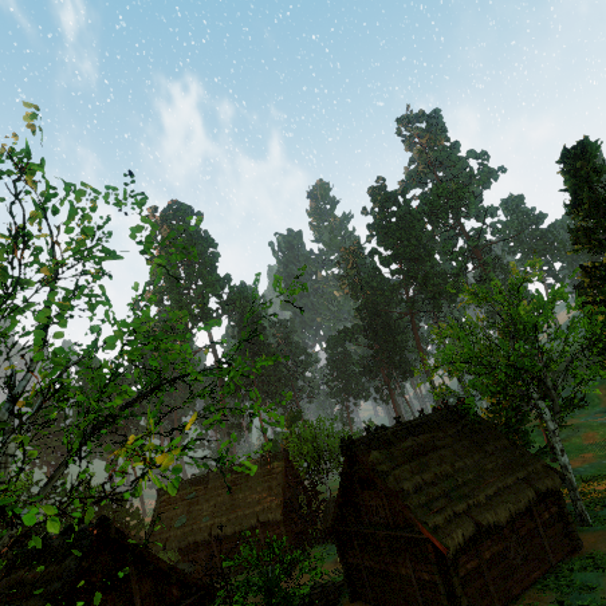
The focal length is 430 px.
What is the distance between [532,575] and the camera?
16722mm

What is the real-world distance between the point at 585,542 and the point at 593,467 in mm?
17891

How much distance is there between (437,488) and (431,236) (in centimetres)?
5872

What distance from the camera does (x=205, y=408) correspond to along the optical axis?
10466mm

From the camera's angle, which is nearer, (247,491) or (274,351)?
(247,491)

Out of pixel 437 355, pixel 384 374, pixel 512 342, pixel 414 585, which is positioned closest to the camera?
pixel 414 585

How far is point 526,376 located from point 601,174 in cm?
1880

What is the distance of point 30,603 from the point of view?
1474cm

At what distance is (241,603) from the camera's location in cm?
1687

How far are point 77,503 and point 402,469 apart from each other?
1341cm

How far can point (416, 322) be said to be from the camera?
74330 millimetres

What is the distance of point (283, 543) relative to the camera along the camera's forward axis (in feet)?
65.1

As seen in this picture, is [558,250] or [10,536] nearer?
[10,536]

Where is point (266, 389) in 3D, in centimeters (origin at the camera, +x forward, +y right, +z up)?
(7376, -592, -1516)

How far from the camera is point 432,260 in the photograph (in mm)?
67985

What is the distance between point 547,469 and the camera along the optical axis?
19.3m

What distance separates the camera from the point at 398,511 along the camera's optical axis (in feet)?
55.8

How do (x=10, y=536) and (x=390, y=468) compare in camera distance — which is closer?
(x=10, y=536)

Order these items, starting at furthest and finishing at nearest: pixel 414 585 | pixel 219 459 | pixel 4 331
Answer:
pixel 414 585 → pixel 4 331 → pixel 219 459

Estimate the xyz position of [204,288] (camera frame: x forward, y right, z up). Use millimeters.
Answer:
(72528, -15648, 1937)

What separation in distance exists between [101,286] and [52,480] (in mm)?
4707

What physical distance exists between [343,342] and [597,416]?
137ft

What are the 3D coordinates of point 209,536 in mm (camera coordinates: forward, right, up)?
(33941, -7271, -18825)
